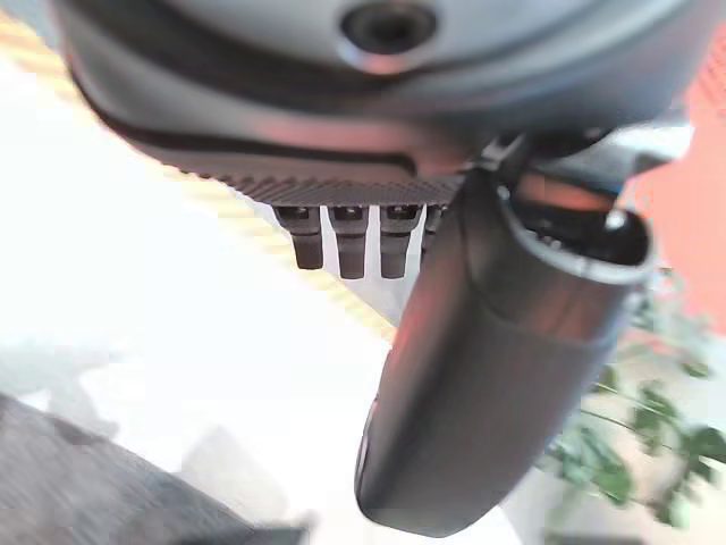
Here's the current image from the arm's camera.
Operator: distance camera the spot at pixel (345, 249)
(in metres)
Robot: About 0.173 metres.
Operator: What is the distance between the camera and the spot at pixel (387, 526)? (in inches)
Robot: Depth: 3.6 inches.
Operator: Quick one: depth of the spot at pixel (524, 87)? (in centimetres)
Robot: Maybe 4.2 centimetres.
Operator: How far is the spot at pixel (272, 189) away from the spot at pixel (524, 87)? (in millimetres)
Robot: Roughly 52 millimetres.
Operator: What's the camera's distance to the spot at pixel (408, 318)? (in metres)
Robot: The camera is 0.068 metres from the spot at pixel (408, 318).
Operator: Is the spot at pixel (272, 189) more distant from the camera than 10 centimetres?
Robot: No
